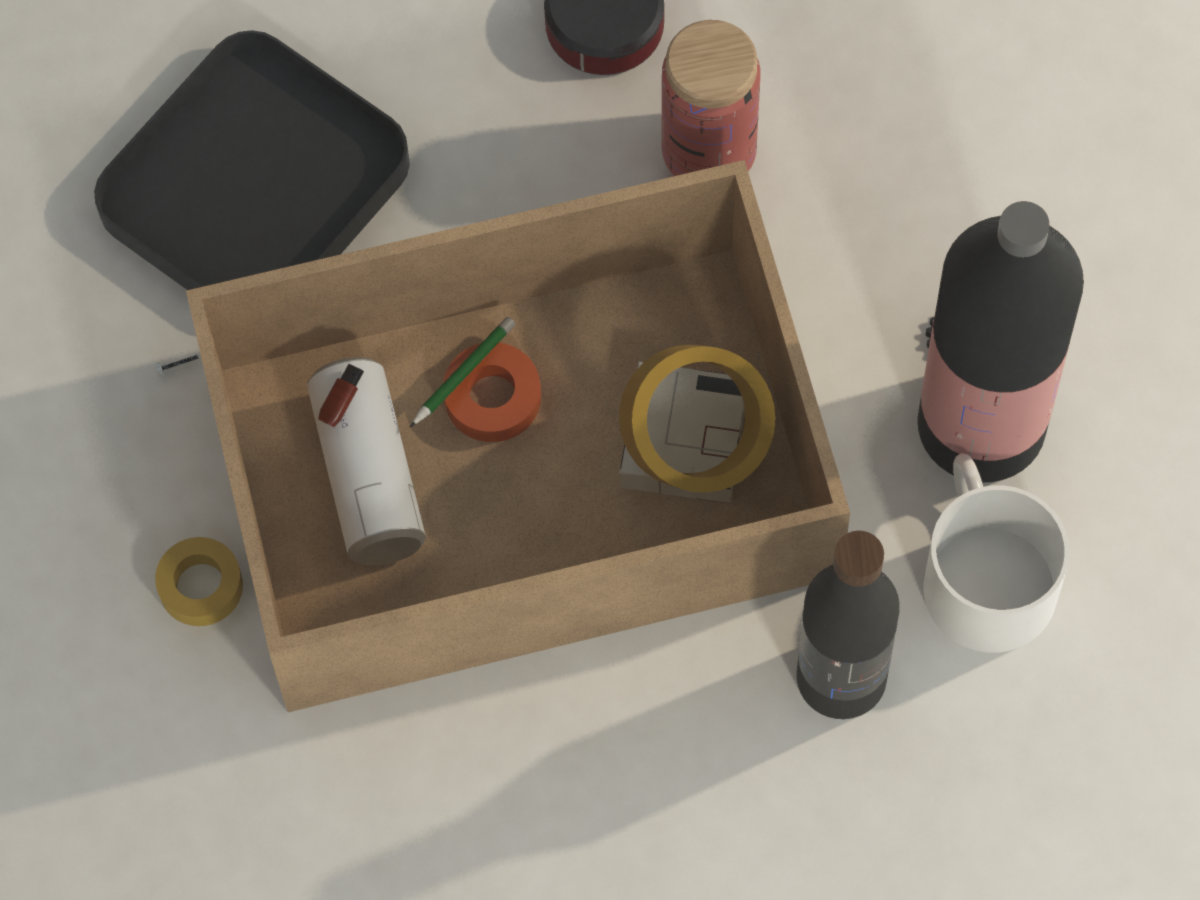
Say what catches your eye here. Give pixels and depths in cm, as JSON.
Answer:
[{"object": "box", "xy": [689, 430], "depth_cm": 241.9}, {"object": "bottle", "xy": [848, 630], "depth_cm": 222.9}]

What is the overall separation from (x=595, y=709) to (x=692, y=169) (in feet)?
1.27

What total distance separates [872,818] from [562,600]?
0.25m

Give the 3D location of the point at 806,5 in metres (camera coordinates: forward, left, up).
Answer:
(2.575, -0.148, 0.318)

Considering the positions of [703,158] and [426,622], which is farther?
[703,158]

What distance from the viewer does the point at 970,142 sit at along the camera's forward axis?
8.304 ft

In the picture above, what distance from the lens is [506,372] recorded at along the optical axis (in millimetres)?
2452

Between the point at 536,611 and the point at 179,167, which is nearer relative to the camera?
the point at 536,611

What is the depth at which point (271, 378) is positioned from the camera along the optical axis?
2468 millimetres

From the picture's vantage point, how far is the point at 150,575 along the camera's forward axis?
2418 millimetres

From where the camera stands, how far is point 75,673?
7.850 feet

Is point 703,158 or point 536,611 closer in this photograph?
point 536,611

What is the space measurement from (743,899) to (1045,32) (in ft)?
2.21

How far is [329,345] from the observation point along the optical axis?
2.48 metres

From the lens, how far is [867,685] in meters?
2.32

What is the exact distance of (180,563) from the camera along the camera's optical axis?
2.40m

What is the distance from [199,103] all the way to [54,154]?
0.355ft

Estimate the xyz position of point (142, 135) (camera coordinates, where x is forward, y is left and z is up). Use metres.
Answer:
(2.523, 0.321, 0.221)
